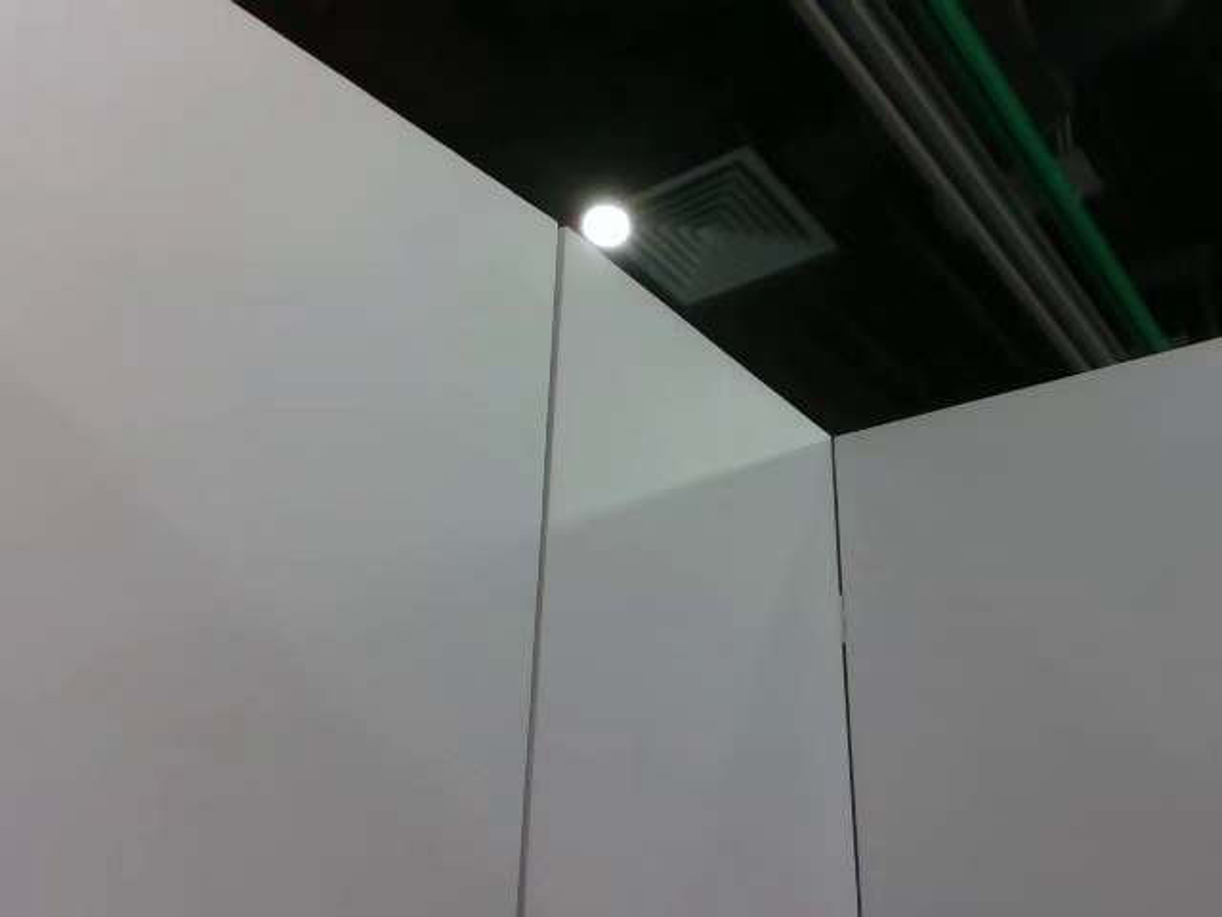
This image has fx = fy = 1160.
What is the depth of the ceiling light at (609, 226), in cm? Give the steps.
Actual span ≈ 14.5 cm
Opposite edges: (583, 226), (631, 226)
Span in pixels = 631 - 583 = 48 px
Depth = focal length * actual span / span in pixels = 1160 * 14.5 / 48 = 350.4 cm
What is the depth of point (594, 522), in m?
0.775
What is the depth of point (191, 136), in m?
0.594
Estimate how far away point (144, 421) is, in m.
0.527
